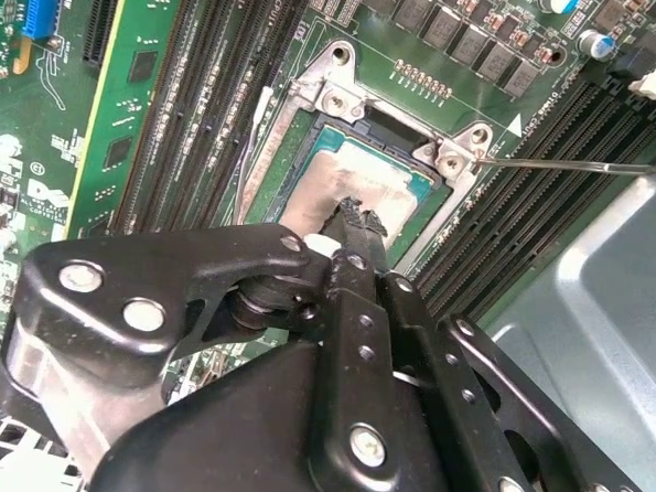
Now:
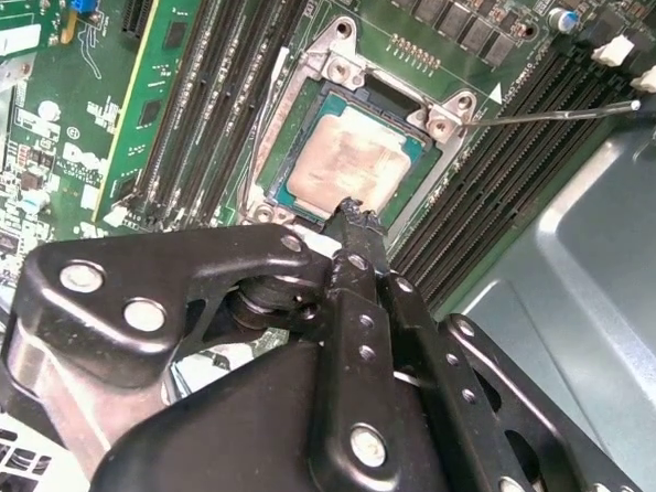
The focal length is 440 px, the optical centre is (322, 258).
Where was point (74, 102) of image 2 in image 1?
[36, 135]
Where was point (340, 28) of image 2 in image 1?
[336, 53]
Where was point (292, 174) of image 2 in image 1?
[284, 215]
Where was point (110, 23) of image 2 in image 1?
[72, 49]
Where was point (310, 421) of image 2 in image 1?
on the gripper
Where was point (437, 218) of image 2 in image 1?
[446, 260]
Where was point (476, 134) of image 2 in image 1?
[491, 171]
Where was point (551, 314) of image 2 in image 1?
[575, 376]
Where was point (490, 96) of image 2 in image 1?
[508, 128]
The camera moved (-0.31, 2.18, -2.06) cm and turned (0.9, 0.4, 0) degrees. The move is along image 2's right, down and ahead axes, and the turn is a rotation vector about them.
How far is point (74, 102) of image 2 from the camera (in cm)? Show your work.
Match in image 1: (36, 135)
Lens distortion: small
Corrected for the turn = (36, 135) rotated by (-0.9, -0.4, 0) degrees = (33, 142)
Disparity in x = 33 − 74 = -41 px
Pixels from centre = 33 − 322 = -289 px
Depth = (focal length × move right − pixels from centre × move ahead) ÷ disparity = (440 × (-0.31) − (-289) × (-2.06)) ÷ (-41) = (-136.4 − 595.34) ÷ (-41) = -731.74 ÷ (-41) = 17.8 cm
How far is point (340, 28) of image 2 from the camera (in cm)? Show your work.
Match in image 1: (336, 53)
Lens distortion: small
Corrected for the turn = (336, 53) rotated by (-0.9, -0.4, 0) degrees = (333, 61)
Disparity in y = 61 − 28 = 33 px
Pixels from centre = 61 − 258 = -197 px
Depth = (focal length × move down − pixels from centre × move ahead) ÷ disparity = (440 × 2.18 − (-197) × (-2.06)) ÷ 33 = (959.2 − 405.82) ÷ 33 = 553.38 ÷ 33 = 16.8 cm
